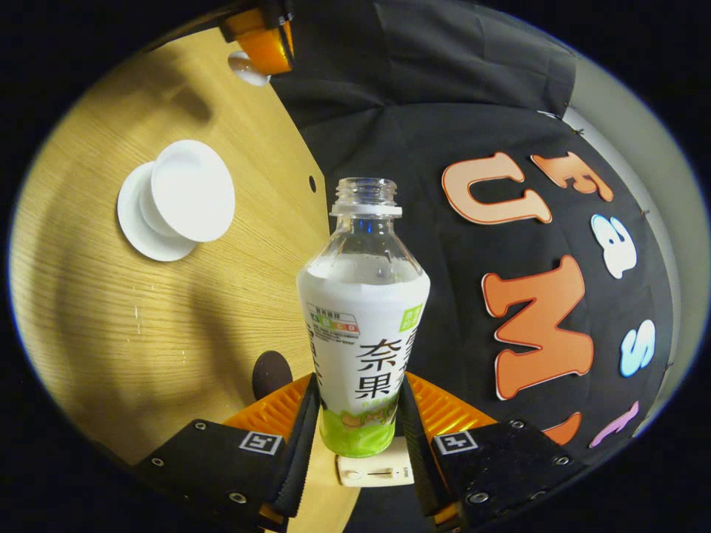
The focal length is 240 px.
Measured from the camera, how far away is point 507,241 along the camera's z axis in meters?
0.505

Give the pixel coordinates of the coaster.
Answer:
(271, 373)

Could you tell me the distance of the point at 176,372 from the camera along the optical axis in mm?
138

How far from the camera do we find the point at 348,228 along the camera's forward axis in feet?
0.298

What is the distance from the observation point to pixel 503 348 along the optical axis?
0.427 metres

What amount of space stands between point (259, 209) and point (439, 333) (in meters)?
0.462

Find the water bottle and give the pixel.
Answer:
[364,319]

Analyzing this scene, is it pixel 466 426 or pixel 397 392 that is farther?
pixel 397 392

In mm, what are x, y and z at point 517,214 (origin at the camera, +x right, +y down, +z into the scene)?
(437, -164, 521)

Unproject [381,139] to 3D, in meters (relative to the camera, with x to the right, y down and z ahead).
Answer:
(0.089, -0.509, 0.726)

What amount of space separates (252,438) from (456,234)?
1.964 ft

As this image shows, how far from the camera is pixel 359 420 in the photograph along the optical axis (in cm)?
10.1

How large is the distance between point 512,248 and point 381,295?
1.871ft

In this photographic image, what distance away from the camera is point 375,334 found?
0.081m

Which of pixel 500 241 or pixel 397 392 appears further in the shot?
pixel 500 241

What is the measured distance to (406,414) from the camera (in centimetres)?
9.3

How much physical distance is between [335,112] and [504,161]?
2.018 feet

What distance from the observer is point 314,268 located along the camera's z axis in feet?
0.283

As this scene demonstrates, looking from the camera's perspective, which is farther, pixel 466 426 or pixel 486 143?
pixel 486 143
